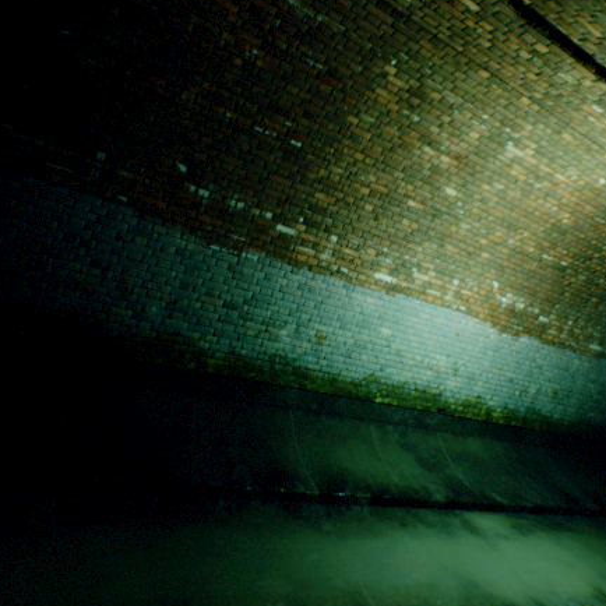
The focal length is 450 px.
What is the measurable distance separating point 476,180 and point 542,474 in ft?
16.6

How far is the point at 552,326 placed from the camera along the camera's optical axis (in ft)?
25.1

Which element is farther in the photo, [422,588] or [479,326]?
[479,326]

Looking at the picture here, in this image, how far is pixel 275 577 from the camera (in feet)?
12.3

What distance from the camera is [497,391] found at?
7.57 m

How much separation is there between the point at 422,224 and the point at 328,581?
14.3 feet

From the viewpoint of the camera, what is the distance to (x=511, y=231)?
255 inches

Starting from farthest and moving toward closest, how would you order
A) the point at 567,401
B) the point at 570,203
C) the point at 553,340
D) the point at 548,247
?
the point at 567,401 > the point at 553,340 > the point at 548,247 > the point at 570,203

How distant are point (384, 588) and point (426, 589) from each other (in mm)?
434

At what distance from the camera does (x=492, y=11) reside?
3.19 meters

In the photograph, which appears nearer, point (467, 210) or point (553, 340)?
point (467, 210)

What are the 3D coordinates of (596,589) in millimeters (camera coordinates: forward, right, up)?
(4831, 3222, -3120)

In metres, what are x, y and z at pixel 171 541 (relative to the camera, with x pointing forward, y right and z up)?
(3.82, -1.02, -1.86)

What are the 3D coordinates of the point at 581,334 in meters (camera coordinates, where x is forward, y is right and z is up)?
(7.96, 5.23, -0.58)

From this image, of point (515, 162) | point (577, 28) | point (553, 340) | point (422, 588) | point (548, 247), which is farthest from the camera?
point (553, 340)

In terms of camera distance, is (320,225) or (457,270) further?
(457,270)

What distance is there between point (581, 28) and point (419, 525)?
5.07 meters

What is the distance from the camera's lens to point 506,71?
12.9ft

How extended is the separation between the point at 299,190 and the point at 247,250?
982 millimetres

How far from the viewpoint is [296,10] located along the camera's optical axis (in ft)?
13.1

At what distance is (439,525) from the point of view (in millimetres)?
5215

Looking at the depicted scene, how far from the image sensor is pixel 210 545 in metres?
3.89

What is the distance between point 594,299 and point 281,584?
7.18 meters
